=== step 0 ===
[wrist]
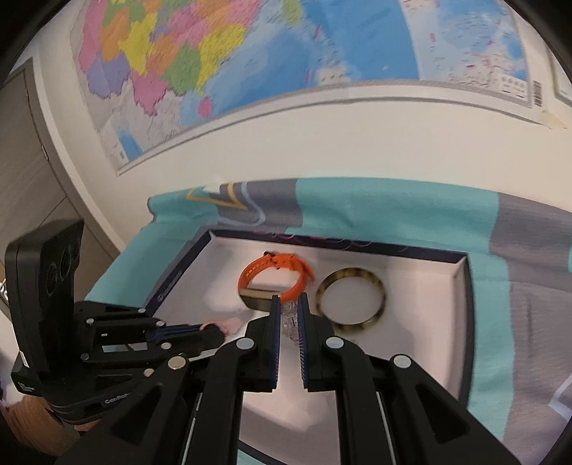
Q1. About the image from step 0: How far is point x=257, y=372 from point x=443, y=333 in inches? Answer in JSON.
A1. {"estimate_in": 5.9}

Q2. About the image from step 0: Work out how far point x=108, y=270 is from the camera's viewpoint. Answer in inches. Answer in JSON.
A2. {"estimate_in": 14.4}

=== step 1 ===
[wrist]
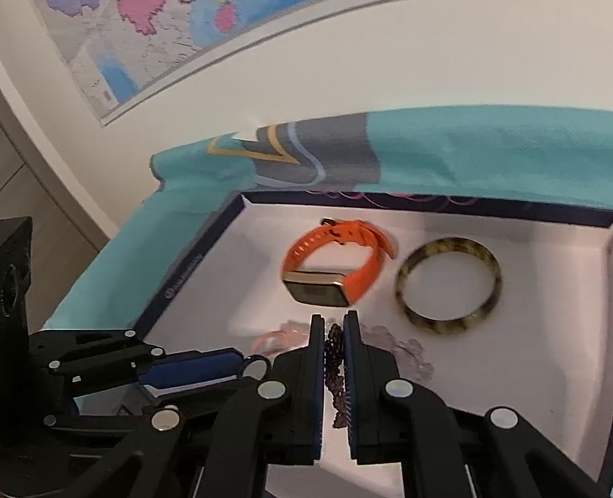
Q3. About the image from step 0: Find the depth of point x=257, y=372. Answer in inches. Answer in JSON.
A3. {"estimate_in": 2.5}

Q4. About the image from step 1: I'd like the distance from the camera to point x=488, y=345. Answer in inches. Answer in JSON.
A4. {"estimate_in": 5.7}

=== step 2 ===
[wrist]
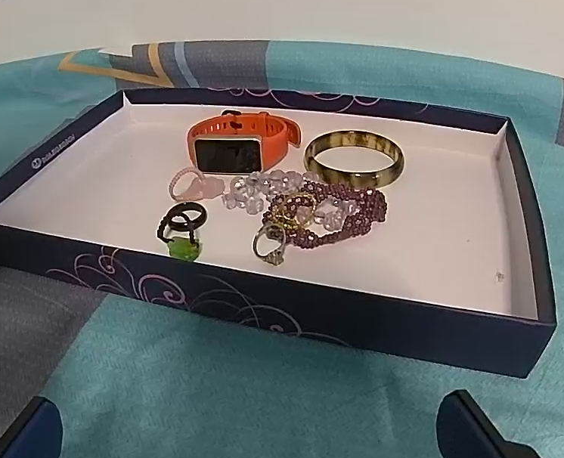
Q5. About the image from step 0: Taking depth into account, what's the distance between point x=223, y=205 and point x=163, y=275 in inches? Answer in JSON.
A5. {"estimate_in": 6.1}

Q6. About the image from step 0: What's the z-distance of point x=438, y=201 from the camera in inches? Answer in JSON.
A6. {"estimate_in": 7.6}

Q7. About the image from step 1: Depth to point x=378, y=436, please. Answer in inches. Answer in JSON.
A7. {"estimate_in": 2.6}

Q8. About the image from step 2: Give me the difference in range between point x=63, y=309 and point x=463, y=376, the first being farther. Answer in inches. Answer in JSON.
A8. {"estimate_in": 1.5}

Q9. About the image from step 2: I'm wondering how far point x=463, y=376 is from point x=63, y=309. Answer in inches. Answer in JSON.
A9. {"estimate_in": 7.1}

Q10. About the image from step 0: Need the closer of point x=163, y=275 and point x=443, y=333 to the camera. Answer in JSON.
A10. {"estimate": "point x=443, y=333"}

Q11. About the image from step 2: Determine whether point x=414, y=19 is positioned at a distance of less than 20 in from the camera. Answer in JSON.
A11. {"estimate": true}

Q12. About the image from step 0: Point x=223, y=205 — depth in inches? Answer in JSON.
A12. {"estimate_in": 14.2}

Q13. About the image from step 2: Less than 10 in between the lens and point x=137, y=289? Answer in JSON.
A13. {"estimate": true}

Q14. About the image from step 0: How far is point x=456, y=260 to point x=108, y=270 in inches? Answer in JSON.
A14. {"estimate_in": 23.1}

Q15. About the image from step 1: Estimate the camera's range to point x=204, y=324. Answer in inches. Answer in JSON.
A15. {"estimate_in": 9.7}

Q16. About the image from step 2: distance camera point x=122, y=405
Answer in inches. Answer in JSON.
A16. {"estimate_in": 6.2}

